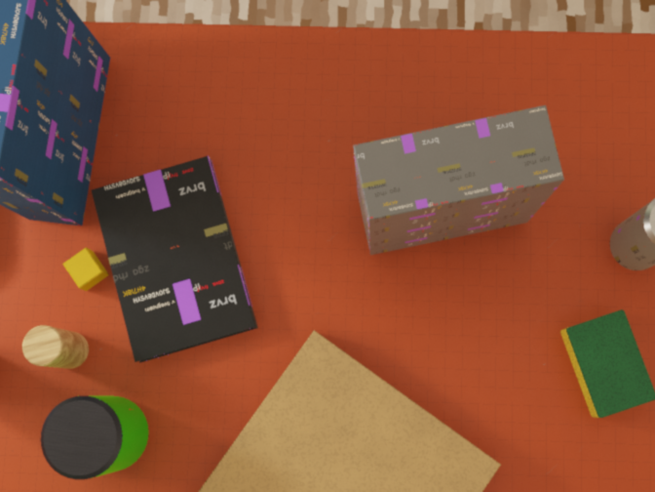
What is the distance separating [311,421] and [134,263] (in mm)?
239

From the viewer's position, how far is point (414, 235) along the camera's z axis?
0.923 m

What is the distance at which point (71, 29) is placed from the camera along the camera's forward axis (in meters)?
0.910

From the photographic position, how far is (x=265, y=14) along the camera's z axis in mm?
1761

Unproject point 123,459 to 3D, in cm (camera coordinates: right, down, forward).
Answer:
(-18.9, 19.7, 89.5)

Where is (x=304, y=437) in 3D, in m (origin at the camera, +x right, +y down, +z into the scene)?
(-0.022, 0.185, 0.934)

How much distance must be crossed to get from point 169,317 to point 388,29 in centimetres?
37.9

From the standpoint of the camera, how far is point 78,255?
0.978 meters

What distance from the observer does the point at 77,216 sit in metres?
0.989

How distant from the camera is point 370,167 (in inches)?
31.56

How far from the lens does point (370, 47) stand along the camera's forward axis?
3.360 ft

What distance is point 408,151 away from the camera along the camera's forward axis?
0.802 m

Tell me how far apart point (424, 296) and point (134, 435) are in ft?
1.035

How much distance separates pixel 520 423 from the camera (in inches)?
37.63

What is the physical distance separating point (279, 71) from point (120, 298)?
28.9 centimetres

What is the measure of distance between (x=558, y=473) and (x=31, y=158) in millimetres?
579

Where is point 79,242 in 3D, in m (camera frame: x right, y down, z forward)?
(-0.257, -0.004, 1.006)
